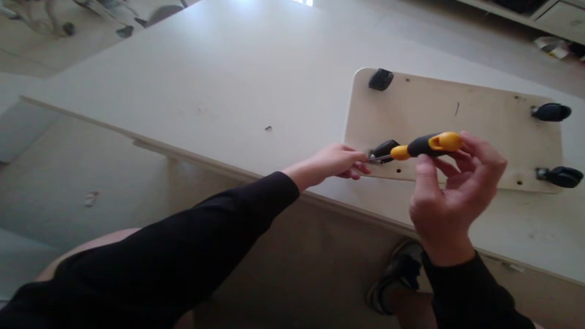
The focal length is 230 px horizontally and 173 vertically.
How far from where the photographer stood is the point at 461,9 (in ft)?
3.990

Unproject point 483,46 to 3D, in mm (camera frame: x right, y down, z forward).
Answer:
(1097, -902, 1021)

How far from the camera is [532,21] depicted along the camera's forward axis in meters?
1.052

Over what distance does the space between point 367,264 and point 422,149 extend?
76.4 cm

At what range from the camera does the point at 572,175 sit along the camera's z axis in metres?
0.322

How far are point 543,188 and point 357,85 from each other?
1.550 ft

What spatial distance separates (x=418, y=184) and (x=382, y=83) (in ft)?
0.886

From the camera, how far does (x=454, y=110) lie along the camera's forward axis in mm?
388

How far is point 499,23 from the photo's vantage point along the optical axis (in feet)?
3.892

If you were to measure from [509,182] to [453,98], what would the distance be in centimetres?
25.5

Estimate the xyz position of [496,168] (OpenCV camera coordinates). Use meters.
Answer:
(0.161, 0.006, 0.151)

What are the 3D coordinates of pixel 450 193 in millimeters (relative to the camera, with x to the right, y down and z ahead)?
(144, 37, 187)

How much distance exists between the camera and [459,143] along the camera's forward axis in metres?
0.178

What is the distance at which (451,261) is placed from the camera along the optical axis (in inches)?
7.92

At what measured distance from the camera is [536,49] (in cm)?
115.8

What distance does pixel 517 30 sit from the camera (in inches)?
47.28
